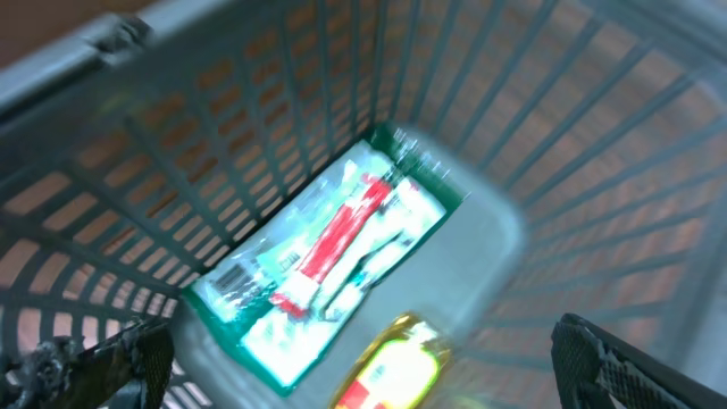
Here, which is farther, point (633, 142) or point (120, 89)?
point (633, 142)

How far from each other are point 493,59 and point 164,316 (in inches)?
14.78

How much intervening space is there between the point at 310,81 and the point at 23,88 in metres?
0.180

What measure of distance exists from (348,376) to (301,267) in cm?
11.0

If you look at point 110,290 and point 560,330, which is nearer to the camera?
point 560,330

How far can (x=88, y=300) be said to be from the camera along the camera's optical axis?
24.4 cm

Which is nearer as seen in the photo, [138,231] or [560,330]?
[560,330]

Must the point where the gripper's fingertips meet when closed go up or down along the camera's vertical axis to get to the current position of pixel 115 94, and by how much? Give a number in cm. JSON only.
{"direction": "up", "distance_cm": 8.9}

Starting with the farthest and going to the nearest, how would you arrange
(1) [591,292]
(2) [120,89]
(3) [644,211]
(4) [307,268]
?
1. (4) [307,268]
2. (3) [644,211]
3. (1) [591,292]
4. (2) [120,89]

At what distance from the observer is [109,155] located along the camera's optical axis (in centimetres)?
20.5

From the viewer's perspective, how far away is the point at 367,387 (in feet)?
1.091

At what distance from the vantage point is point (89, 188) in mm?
208

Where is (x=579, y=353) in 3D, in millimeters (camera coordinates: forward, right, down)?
(77, 45, 31)

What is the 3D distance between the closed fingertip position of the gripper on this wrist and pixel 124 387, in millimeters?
52

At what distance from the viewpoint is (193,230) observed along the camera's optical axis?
0.304 meters

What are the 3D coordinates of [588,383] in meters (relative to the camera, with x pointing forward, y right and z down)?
(0.076, 0.047, 0.037)

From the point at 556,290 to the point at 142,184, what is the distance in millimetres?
300

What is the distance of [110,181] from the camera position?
0.217 m

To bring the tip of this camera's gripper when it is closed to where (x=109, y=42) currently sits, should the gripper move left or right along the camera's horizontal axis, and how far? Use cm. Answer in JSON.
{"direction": "left", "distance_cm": 11.5}

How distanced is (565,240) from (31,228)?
0.387 metres

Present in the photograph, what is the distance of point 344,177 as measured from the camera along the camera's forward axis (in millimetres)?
398

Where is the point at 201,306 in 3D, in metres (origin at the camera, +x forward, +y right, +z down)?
(0.344, -0.152, 0.095)

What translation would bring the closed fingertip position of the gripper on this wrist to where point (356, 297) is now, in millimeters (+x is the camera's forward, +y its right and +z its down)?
(269, -7, 57)

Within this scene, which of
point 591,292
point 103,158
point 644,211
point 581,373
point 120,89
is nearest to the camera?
point 581,373

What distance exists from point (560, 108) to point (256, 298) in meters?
0.321

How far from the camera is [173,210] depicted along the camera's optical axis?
27.4cm

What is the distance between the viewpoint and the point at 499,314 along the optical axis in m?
0.334
